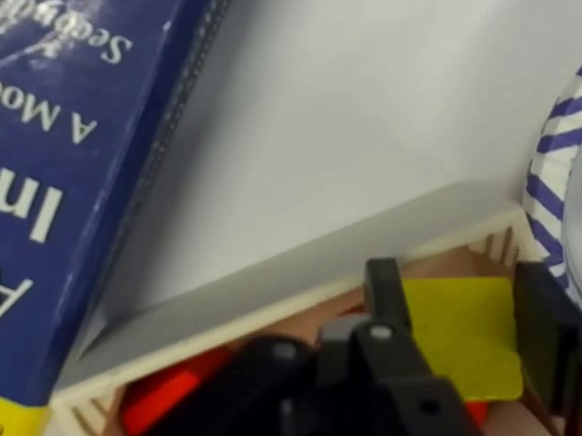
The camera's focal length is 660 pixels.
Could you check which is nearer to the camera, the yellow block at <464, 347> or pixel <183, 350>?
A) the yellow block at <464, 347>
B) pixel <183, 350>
A) the yellow block at <464, 347>
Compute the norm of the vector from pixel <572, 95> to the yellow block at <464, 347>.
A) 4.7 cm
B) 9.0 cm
B) 9.0 cm
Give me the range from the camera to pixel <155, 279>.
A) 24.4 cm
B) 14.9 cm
A) 24.4 cm
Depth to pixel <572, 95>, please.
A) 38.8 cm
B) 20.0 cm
B) 20.0 cm
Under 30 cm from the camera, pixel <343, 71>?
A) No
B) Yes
B) Yes
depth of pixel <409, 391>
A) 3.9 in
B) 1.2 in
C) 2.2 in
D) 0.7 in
A) 3.9 in
